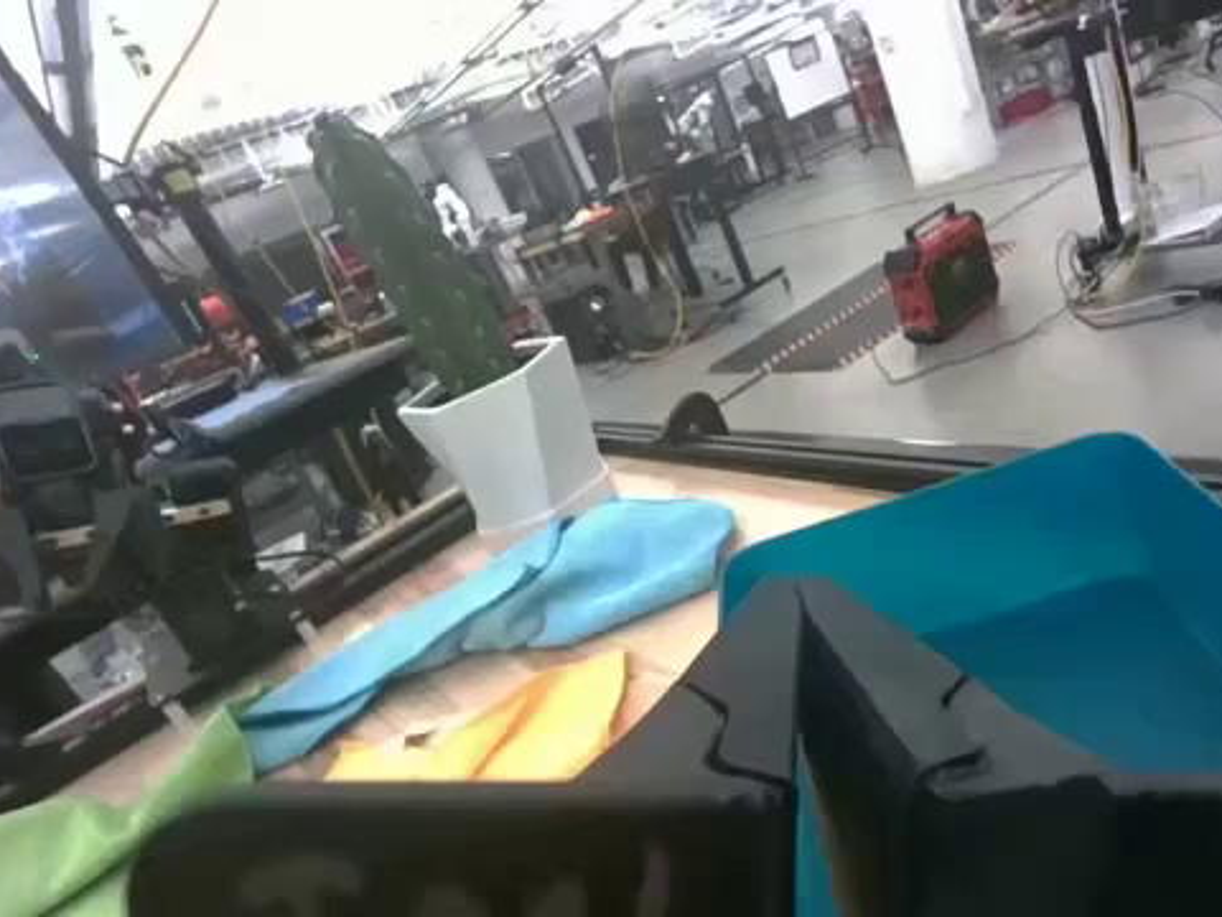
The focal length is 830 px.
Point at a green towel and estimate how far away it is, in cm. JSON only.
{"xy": [34, 862], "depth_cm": 44.8}
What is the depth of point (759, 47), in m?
4.648
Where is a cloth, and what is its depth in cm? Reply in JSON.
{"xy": [543, 734], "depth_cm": 43.2}
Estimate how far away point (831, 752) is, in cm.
8.5
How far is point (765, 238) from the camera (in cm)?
504.5
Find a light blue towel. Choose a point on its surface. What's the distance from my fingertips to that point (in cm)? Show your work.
Where the fingertips would meet: pixel (793, 603), depth ≈ 10.9 cm
Light blue towel: pixel (617, 561), depth ≈ 52.9 cm
Ahead = object depth − fingertip depth = 52.9 − 10.9 = 42.0 cm
Right of the fingertips ≈ -7.1 cm
Down from the fingertips ≈ 4.5 cm
Straight-line distance = √(ahead² + right² + down²) = √(42.0² + (-7.1)² + 4.5²) = 42.8 cm
